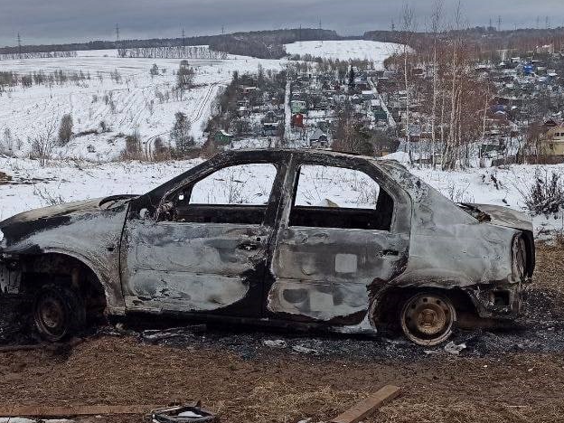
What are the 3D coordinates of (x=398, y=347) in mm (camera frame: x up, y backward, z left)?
(-1134, -5610, -967)

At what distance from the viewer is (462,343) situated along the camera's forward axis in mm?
5713

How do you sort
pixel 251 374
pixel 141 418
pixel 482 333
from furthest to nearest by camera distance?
pixel 482 333, pixel 251 374, pixel 141 418

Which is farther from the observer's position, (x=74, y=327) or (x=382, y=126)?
(x=382, y=126)

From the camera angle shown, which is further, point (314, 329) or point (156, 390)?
point (314, 329)

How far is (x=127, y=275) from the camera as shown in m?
5.67

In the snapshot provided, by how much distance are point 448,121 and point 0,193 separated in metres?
19.4

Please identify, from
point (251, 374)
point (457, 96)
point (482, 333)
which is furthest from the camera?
point (457, 96)

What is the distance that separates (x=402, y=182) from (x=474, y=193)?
336 inches

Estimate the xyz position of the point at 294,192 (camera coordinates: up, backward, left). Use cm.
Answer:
(15, -569, -10)

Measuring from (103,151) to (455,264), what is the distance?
6364 centimetres

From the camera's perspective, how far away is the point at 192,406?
14.1 ft

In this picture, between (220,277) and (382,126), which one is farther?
(382,126)

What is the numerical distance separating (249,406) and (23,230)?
2751 millimetres

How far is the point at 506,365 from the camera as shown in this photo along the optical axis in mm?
5306

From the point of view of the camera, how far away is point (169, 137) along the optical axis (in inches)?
3018

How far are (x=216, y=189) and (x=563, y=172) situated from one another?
7.68 metres

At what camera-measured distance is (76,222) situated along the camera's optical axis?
228 inches

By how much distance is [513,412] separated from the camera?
4.28 m

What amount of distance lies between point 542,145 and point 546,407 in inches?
1143

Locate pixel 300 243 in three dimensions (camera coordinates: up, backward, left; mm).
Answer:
(-263, -5474, -148)

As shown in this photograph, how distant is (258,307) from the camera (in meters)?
5.53

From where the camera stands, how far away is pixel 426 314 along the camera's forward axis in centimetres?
564
